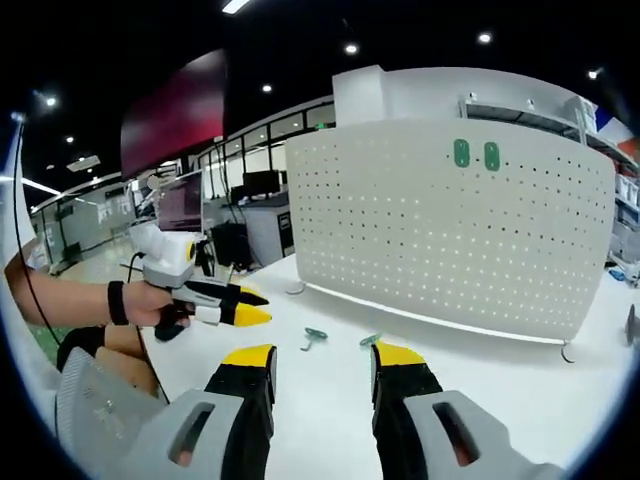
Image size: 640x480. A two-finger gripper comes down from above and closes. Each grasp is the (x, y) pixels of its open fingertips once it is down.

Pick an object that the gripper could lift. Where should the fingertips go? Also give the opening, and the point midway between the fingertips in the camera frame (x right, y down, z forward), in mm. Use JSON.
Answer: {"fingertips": [[308, 343], [325, 328]], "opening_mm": 49, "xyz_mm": [-11, 163, 364]}

